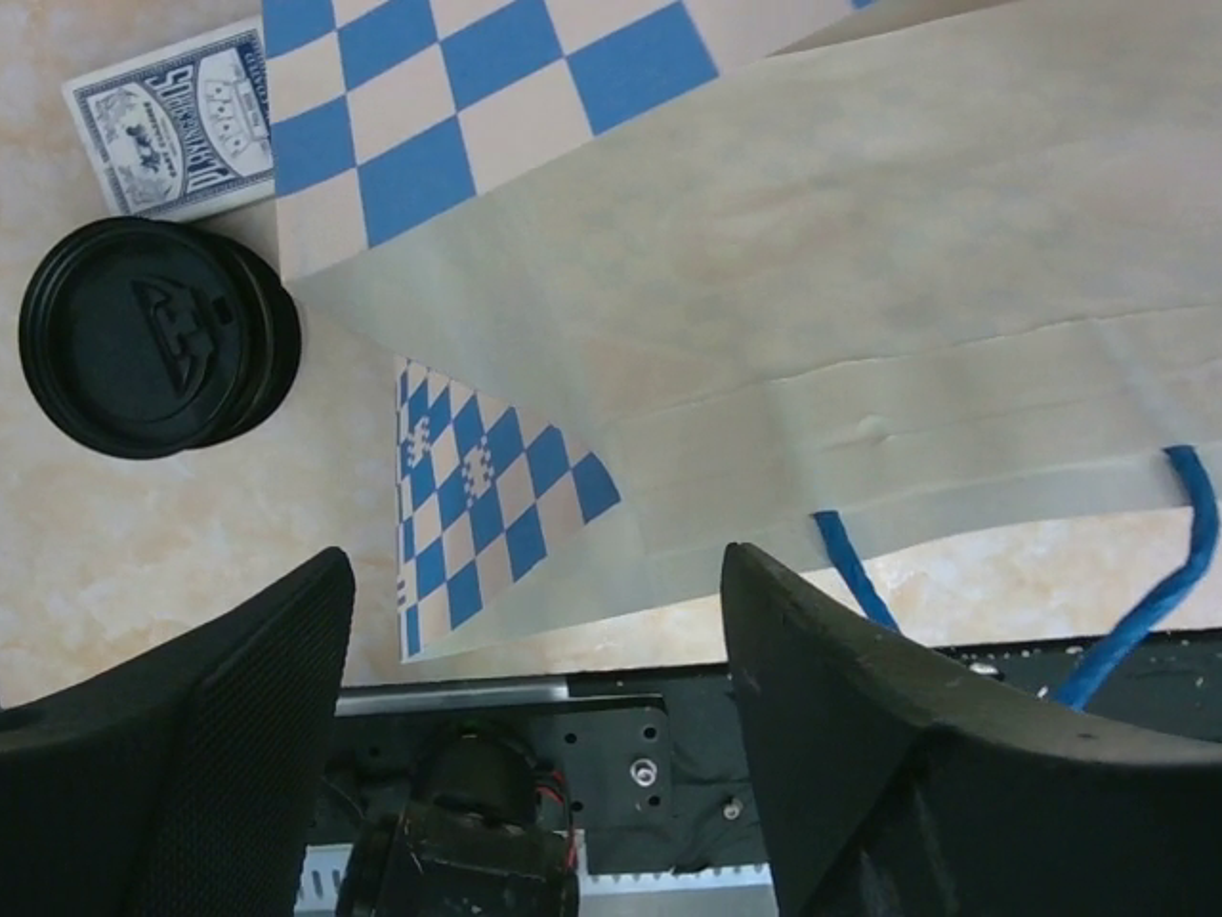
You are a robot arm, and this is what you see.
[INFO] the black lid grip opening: 9.4 cm.
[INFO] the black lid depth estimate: 32.6 cm.
